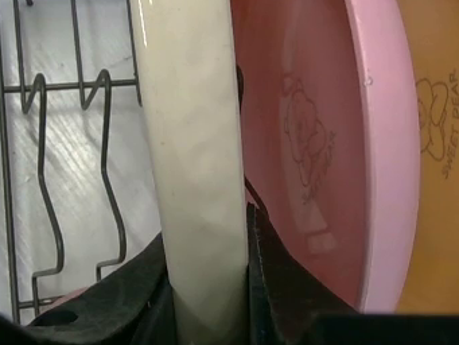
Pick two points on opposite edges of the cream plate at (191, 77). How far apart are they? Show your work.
Real size: about 1.6 cm
Opposite edges: (146, 124), (239, 116)
Size in pixels = sqrt((239 - 146)^2 + (124 - 116)^2) = 93 px
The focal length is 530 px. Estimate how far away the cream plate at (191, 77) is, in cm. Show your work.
Depth = focal length * real size / size in pixels = 530 * 1.6 / 93 = 9.1 cm
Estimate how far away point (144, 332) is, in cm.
7.0
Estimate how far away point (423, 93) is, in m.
0.230
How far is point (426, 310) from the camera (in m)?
0.209
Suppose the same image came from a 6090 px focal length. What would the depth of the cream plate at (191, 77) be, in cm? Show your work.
Depth = focal length * real size / size in pixels = 6090 * 1.6 / 93 = 104.8 cm
